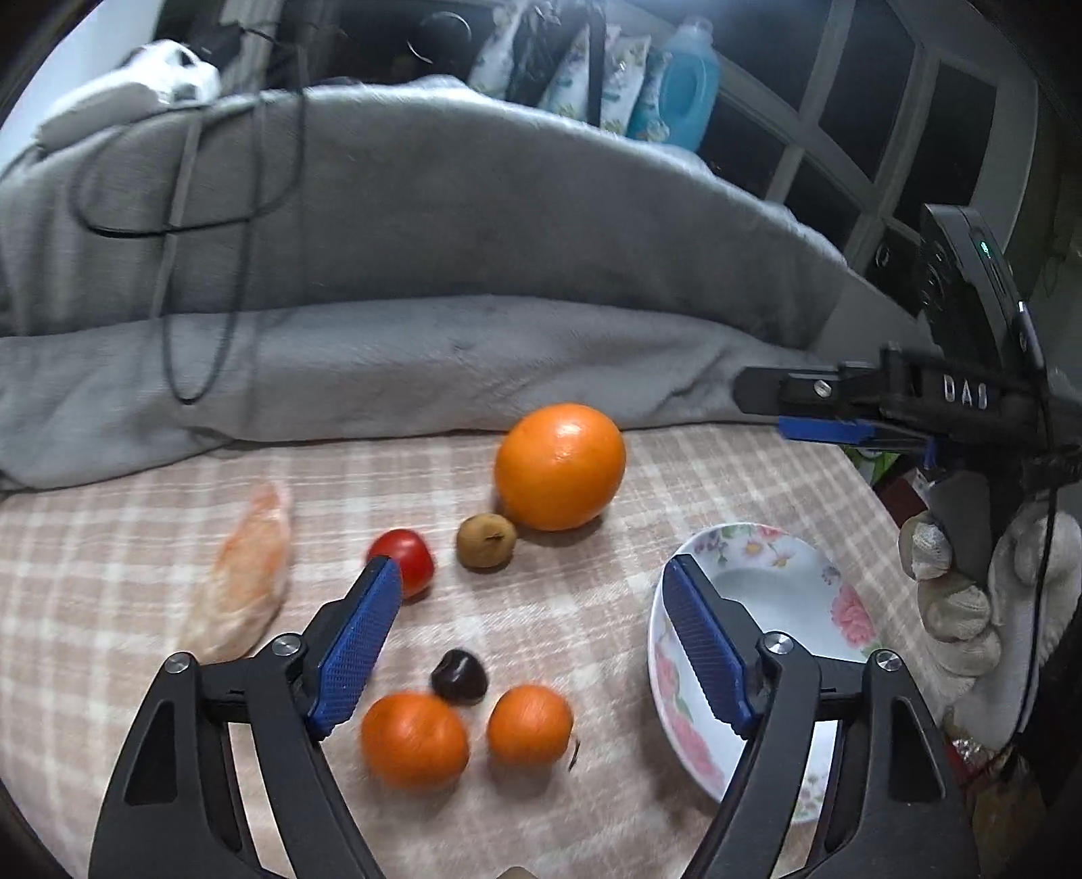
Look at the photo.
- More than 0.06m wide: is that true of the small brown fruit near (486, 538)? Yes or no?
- no
